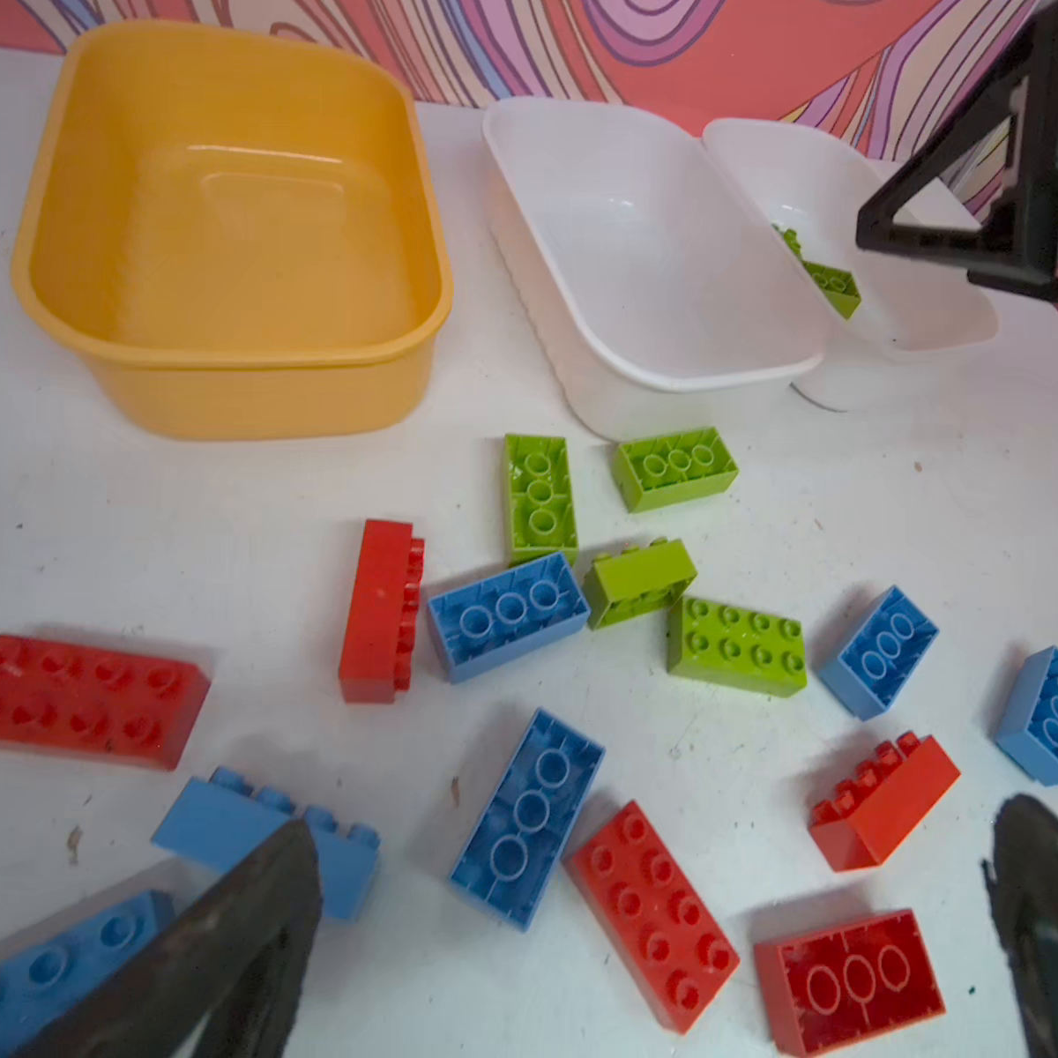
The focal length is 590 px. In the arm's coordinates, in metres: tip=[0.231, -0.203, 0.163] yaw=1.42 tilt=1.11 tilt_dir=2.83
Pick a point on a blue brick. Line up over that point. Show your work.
Blue brick: at (515, 846)
Going straight down, the gripper lands at: (475, 926)
Gap right in the image ≈ 0.010 m
Gap up in the image ≈ 0.022 m
Image right, in the arm's axes = (cos(yaw), sin(yaw)) = (cos(1.42), sin(1.42)) = (0.150, 0.989)
Image up, in the arm's axes = (-sin(yaw), cos(yaw)) = (-0.989, 0.150)
Move = gap right · image right + gap up · image up = 0.010 · (0.150, 0.989) + 0.022 · (-0.989, 0.150) = (-0.020, 0.013) m
New position = tip + move = (0.231, -0.203) + (-0.020, 0.013) = (0.211, -0.190) m
Length of the move = √((-0.020)² + 0.013²) = 0.024 m
Already lined up (within 0.02 m)? 0.024 ≥ 0.02, so no
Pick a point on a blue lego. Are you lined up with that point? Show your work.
Blue lego: at (215, 824)
Going straight down, the gripper lands at: (475, 926)
Gap right in the image ≈ -0.085 m
Gap up in the image ≈ 0.023 m
Image right, in the arm's axes = (cos(yaw), sin(yaw)) = (cos(1.42), sin(1.42)) = (0.150, 0.989)
Image up, in the arm's axes = (-sin(yaw), cos(yaw)) = (-0.989, 0.150)
Move = gap right · image right + gap up · image up = -0.085 · (0.150, 0.989) + 0.023 · (-0.989, 0.150) = (-0.035, -0.081) m
New position = tip + move = (0.231, -0.203) + (-0.035, -0.081) = (0.196, -0.284) m
Length of the move = √((-0.035)² + (-0.081)²) = 0.088 m
Lined up (within 0.02 m)? 0.088 ≥ 0.02, so no
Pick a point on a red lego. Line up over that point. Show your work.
Red lego: at (68, 699)
Going straight down, the gripper lands at: (475, 926)
Gap right in the image ≈ -0.146 m
Gap up in the image ≈ 0.060 m
Image right, in the arm's axes = (cos(yaw), sin(yaw)) = (cos(1.42), sin(1.42)) = (0.150, 0.989)
Image up, in the arm's axes = (-sin(yaw), cos(yaw)) = (-0.989, 0.150)
Move = gap right · image right + gap up · image up = -0.146 · (0.150, 0.989) + 0.060 · (-0.989, 0.150) = (-0.081, -0.135) m
New position = tip + move = (0.231, -0.203) + (-0.081, -0.135) = (0.150, -0.338) m
Length of the move = √((-0.081)² + (-0.135)²) = 0.157 m
Already lined up (within 0.02 m)? 0.157 ≥ 0.02, so no
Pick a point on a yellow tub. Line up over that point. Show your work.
Yellow tub: at (233, 255)
Going straight down, the gripper lands at: (475, 926)
Gap right in the image ≈ -0.173 m
Gap up in the image ≈ 0.304 m
Image right, in the arm's axes = (cos(yaw), sin(yaw)) = (cos(1.42), sin(1.42)) = (0.150, 0.989)
Image up, in the arm's axes = (-sin(yaw), cos(yaw)) = (-0.989, 0.150)
Move = gap right · image right + gap up · image up = -0.173 · (0.150, 0.989) + 0.304 · (-0.989, 0.150) = (-0.327, -0.125) m
New position = tip + move = (0.231, -0.203) + (-0.327, -0.125) = (-0.096, -0.328) m
Length of the move = √((-0.327)² + (-0.125)²) = 0.350 m
Already lined up (within 0.02 m)? 0.350 ≥ 0.02, so no
